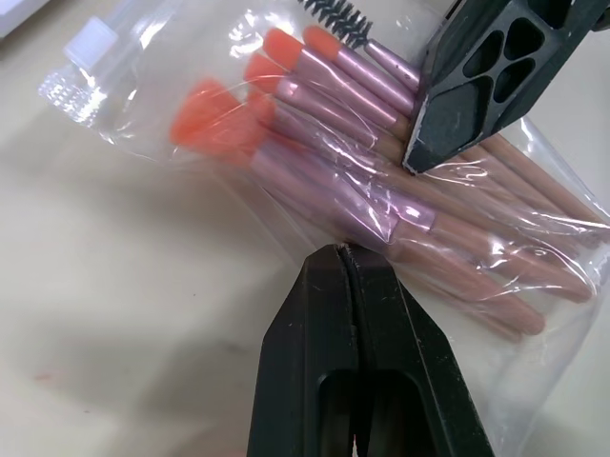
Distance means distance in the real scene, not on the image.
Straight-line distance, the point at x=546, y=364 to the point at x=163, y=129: 4.7 inches.
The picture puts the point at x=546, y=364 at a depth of 4.1 inches.
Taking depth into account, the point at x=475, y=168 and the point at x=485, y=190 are 0.3 inches apart.
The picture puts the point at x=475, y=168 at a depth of 4.2 inches.
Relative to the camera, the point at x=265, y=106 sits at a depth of 3.7 inches.
